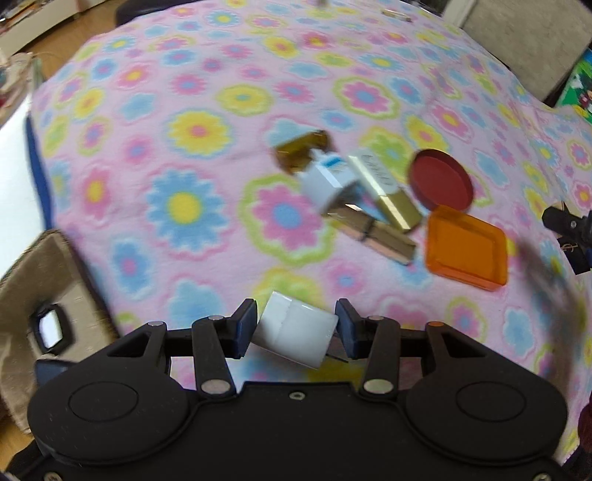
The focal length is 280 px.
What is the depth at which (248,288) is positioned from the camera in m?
0.189

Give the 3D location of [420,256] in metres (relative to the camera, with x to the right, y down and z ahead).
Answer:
(0.099, 0.012, 0.210)

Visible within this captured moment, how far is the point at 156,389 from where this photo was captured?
0.054 meters

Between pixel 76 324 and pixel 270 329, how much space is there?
33.1 centimetres

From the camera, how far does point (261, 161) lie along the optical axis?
0.224 meters

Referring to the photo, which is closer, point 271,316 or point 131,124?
point 271,316

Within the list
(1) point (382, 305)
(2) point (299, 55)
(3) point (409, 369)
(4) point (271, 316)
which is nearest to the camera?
(4) point (271, 316)

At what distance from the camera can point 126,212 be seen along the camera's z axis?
0.197 meters

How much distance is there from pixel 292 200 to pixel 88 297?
0.742ft

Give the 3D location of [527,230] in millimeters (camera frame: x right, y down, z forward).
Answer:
(263, -12, 238)

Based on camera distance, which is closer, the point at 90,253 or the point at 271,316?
the point at 271,316

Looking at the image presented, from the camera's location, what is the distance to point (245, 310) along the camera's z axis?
12.3 cm

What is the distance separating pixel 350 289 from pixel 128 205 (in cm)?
19.1

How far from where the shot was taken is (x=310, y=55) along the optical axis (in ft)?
1.039

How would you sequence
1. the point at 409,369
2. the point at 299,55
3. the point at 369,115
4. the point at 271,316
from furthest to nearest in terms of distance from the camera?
1. the point at 299,55
2. the point at 369,115
3. the point at 409,369
4. the point at 271,316

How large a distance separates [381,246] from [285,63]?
263 millimetres

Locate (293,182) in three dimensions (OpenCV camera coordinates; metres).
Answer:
(-0.005, -0.048, 0.222)

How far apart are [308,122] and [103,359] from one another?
251 mm

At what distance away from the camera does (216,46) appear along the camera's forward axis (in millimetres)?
283

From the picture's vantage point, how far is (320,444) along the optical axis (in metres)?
0.043

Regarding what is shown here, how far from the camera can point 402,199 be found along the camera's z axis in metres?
0.212

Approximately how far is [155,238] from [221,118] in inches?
4.95

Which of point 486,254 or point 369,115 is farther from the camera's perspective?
point 369,115
